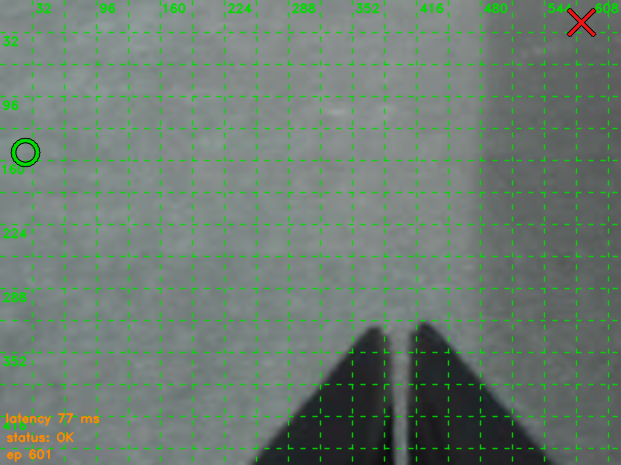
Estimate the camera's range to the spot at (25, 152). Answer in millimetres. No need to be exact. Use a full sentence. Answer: Looking through the camera, the spot at (25, 152) is about 376mm away.
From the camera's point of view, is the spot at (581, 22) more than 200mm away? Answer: Yes.
